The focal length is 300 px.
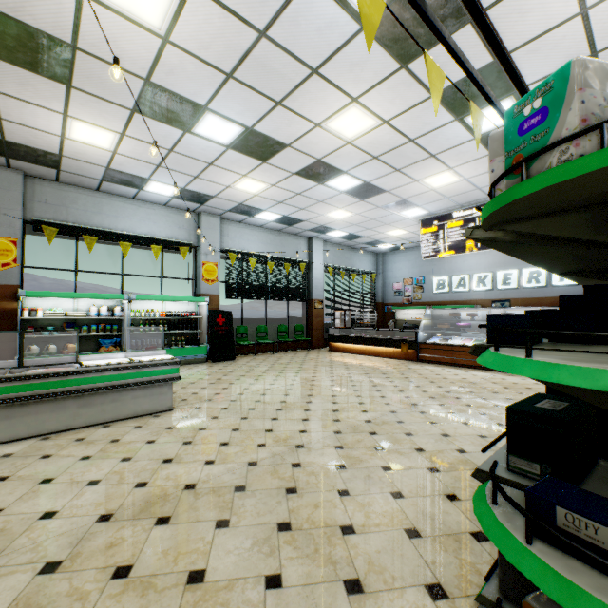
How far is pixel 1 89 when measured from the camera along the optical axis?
15.5 ft

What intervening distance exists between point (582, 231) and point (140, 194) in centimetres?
1005

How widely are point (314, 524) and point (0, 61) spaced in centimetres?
683

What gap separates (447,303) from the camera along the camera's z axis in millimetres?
14297

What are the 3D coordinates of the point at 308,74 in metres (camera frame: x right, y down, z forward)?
(0.06, -3.35, 4.44)

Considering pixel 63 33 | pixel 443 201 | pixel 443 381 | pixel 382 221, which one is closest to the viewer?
pixel 63 33

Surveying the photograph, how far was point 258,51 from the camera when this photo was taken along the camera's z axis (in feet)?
13.3

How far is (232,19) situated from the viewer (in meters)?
3.62

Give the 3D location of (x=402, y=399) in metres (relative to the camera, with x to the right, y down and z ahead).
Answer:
(1.74, 1.69, 5.39)

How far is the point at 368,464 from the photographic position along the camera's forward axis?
3.04 metres

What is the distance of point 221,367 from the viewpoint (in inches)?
347

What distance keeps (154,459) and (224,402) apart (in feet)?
6.84

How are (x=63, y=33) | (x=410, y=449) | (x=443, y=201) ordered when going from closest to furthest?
(x=410, y=449), (x=63, y=33), (x=443, y=201)

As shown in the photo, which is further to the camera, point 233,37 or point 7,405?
point 233,37

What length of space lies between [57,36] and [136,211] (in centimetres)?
575

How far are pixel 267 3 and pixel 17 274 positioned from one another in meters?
7.96

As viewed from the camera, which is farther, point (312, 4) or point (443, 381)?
point (443, 381)

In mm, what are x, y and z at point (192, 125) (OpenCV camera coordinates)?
(-2070, -3303, 5637)

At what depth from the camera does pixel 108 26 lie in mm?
3695

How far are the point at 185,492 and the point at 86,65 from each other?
5.62m

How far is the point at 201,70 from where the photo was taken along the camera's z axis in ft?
14.3

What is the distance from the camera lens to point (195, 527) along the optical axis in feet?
7.00

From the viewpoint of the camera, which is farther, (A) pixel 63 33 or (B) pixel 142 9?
(A) pixel 63 33
